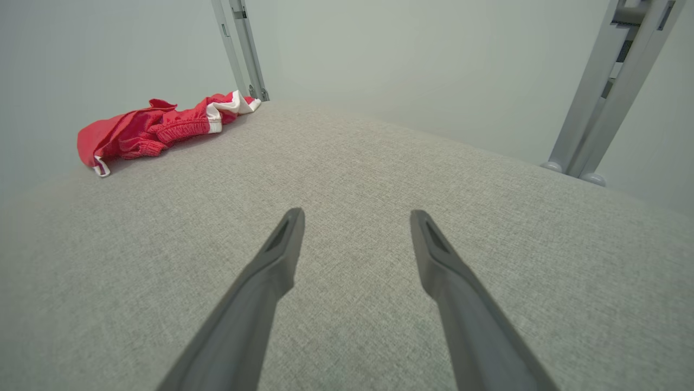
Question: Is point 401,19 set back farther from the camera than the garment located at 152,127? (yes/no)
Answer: yes

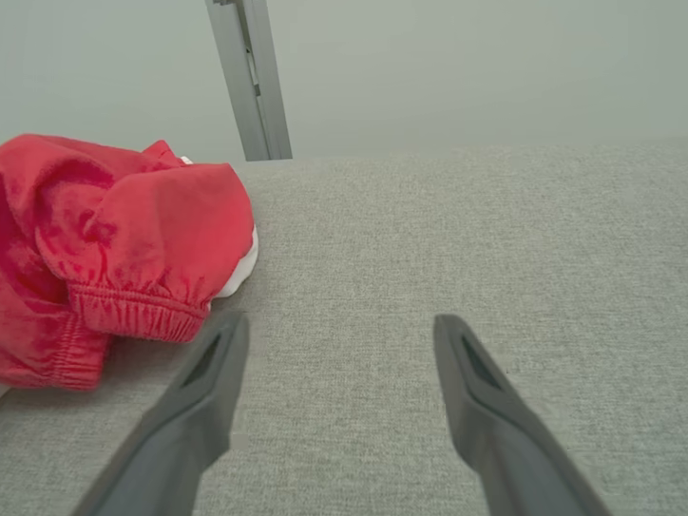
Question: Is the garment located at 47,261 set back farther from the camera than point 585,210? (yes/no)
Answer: no

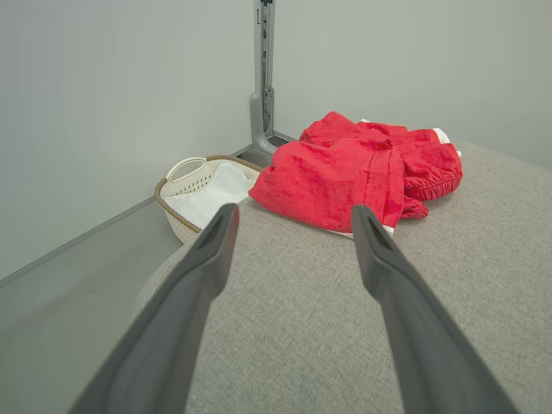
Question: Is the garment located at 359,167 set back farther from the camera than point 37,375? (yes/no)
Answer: no

